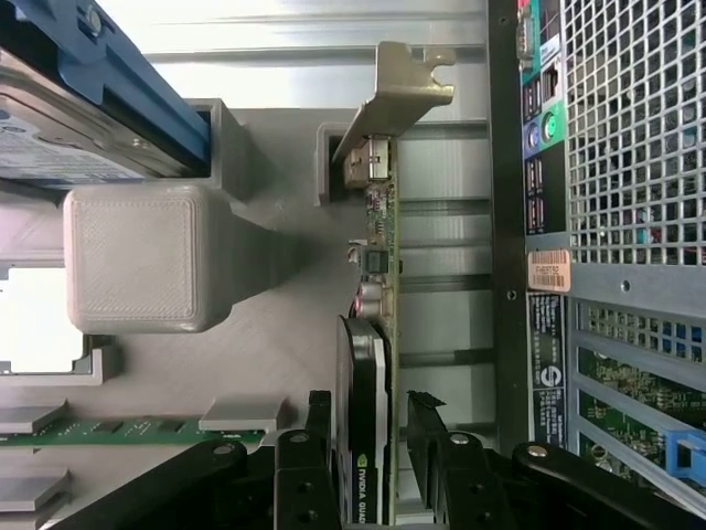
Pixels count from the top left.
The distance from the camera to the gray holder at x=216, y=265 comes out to 86 mm.
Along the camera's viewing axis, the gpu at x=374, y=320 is 155 mm out.
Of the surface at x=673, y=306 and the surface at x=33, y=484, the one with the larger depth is the surface at x=33, y=484.
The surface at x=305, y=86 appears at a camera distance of 224 mm.
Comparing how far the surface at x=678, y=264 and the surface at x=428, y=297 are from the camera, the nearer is the surface at x=678, y=264.
